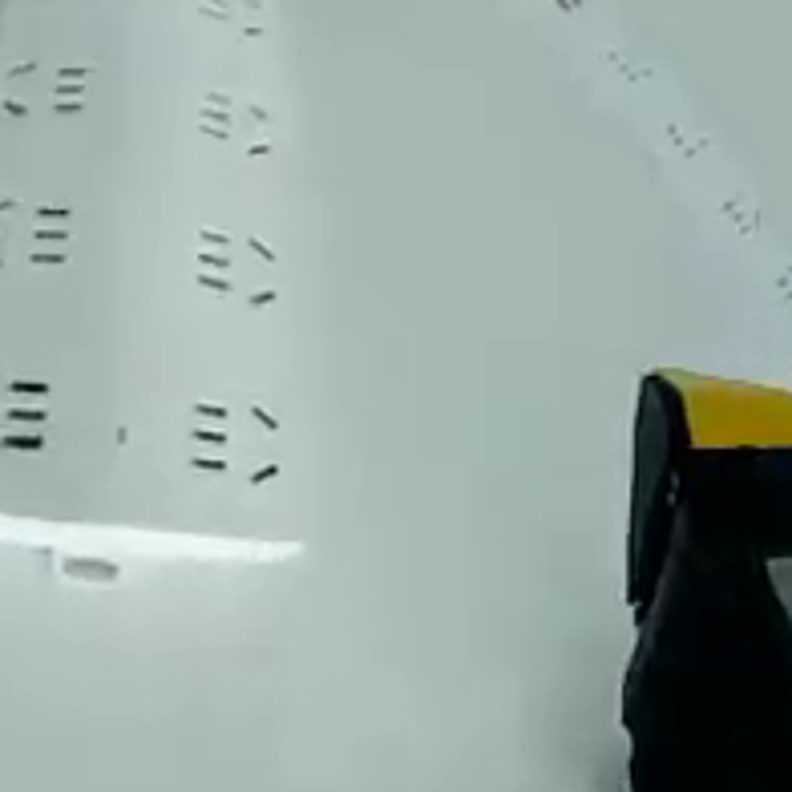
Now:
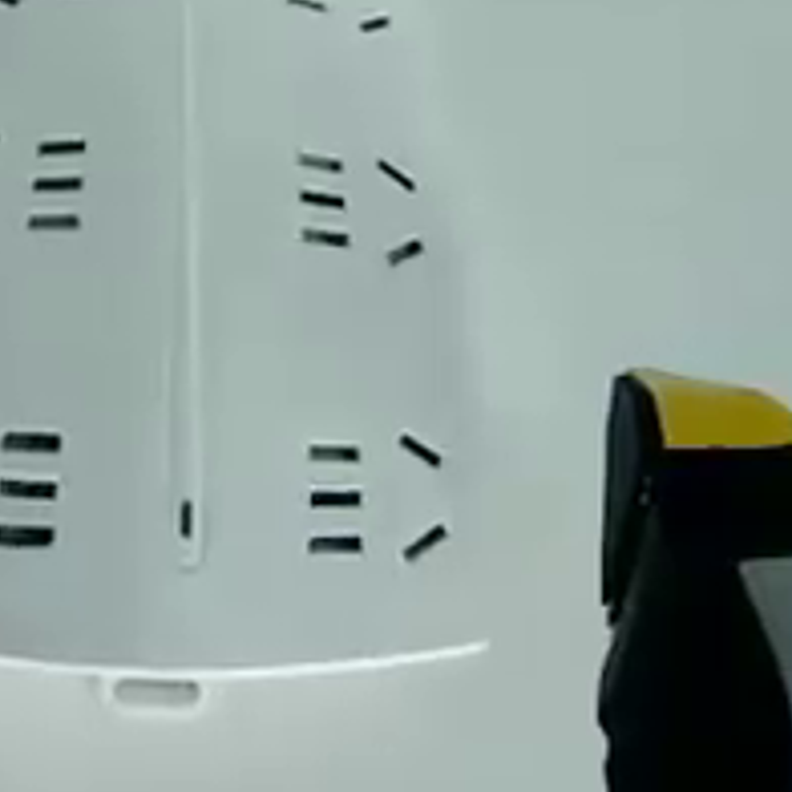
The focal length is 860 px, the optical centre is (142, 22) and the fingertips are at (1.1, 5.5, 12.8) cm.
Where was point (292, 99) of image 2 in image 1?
[200, 195]
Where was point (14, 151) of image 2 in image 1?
[22, 212]
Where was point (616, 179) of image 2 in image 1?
[429, 271]
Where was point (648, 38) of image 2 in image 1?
[471, 172]
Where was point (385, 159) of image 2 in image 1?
[256, 239]
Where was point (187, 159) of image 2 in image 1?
[133, 227]
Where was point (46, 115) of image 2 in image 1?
[43, 190]
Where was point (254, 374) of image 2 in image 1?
[165, 358]
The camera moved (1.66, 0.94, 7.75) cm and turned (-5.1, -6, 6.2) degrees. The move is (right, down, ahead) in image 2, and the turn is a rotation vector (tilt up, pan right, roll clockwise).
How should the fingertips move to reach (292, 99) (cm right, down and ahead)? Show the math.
Match in image 1: (200, 195)
Lens distortion: small
Without the rotation = (200, 195) rotated by (5.1, 6, -6.2) degrees = (304, 106)
Shift in x = 304 - 292 = 12 px
Pixels from centre = 304 - 142 = 162 px
Depth = (focal length * move right - pixels from centre * move ahead) / shift = (860 * 1.66 - 162 * 7.75) / 12 = (1427.6 - 1255.5) / 12 = 172.1 / 12 = 14.3 cm
Right of the camera = (x - centre x) * depth / focal length = (292 - 142) * 14.3 / 860 = 2.5 cm
Down from the camera = (y - centre y) * depth / focal length = (99 - 22) * 14.3 / 860 = 1.3 cm
From the fingertips = (right, down, depth) - fingertips = (2.5, 1.3, 14.3) - (1.1, 5.5, 12.8) = (1.4, -4.2, 1.5) cm
Would the fingertips close on that exact spot? no
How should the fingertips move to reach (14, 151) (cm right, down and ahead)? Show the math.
Match in image 1: (22, 212)
Lens distortion: small
Without the rotation = (22, 212) rotated by (5.1, 6, -6.2) degrees = (130, 139)
Shift in x = 130 - 14 = 116 px
Pixels from centre = 130 - 142 = -12 px
Depth = (focal length * move right - pixels from centre * move ahead) / shift = (860 * 1.66 - (-12) * 7.75) / 116 = (1427.6 - (-93)) / 116 = 1520.6 / 116 = 13.1 cm
Right of the camera = (x - centre x) * depth / focal length = (14 - 142) * 13.1 / 860 = -1.9 cm
Down from the camera = (y - centre y) * depth / focal length = (151 - 22) * 13.1 / 860 = 2.0 cm
From the fingertips = (right, down, depth) - fingertips = (-1.9, 2.0, 13.1) - (1.1, 5.5, 12.8) = (-3.0, -3.5, 0.3) cm
Would the fingertips close on that exact spot? no
